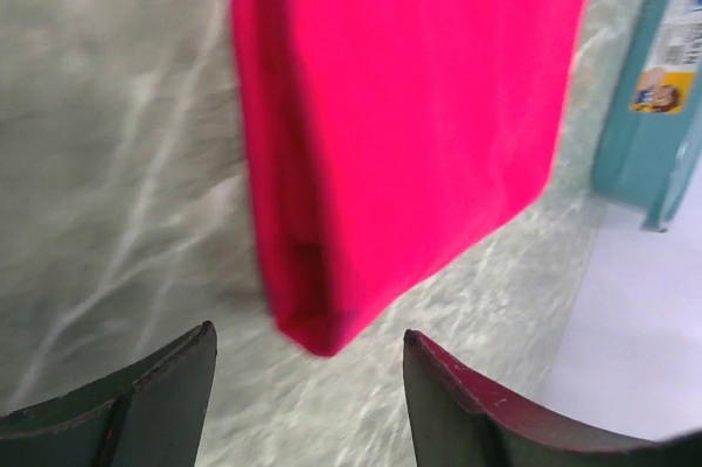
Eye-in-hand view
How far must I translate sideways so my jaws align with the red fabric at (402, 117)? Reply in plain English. 3.4 cm to the right, roughly.
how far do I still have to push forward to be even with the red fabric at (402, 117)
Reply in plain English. About 7.9 cm, forward only.
